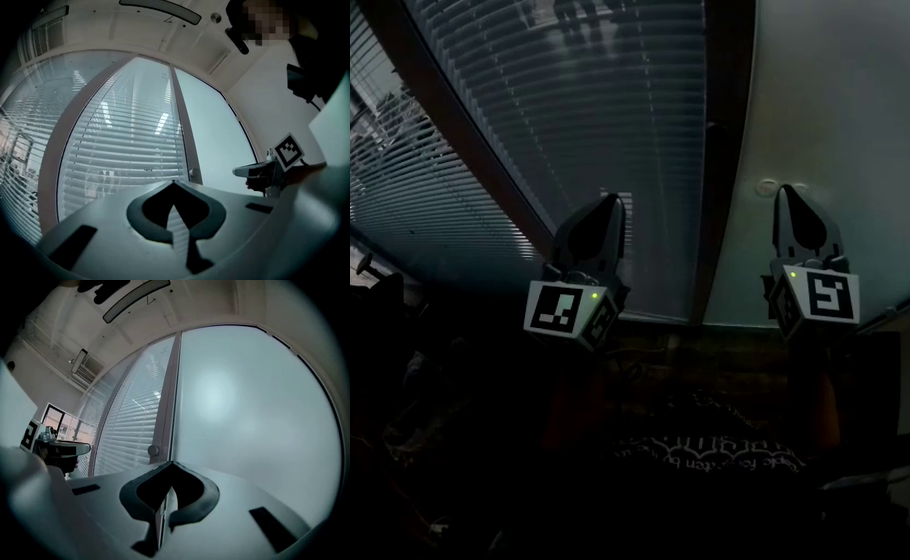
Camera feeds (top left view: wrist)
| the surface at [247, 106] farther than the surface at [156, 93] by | 24.2 inches |
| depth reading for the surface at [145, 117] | 12.1 inches |
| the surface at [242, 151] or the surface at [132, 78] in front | the surface at [132, 78] |
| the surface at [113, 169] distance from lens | 7.4 inches |
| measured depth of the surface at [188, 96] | 22.7 inches |
